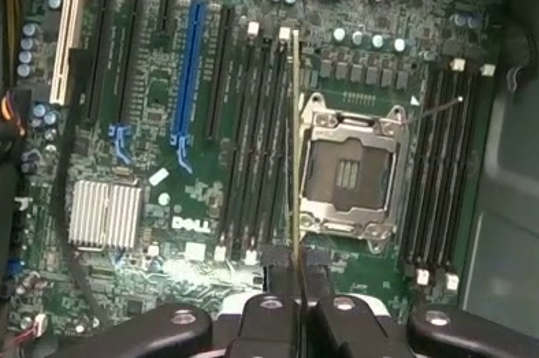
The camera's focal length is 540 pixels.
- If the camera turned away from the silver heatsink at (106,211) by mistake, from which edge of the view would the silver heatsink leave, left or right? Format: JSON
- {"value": "left"}
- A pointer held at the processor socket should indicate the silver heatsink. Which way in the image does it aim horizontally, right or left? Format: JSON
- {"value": "left"}
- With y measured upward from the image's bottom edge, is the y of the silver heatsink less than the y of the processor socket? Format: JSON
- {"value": "yes"}
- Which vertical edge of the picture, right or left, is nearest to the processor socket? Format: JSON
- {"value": "right"}
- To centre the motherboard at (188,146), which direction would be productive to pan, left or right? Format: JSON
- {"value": "left"}
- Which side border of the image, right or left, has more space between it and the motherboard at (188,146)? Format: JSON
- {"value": "right"}
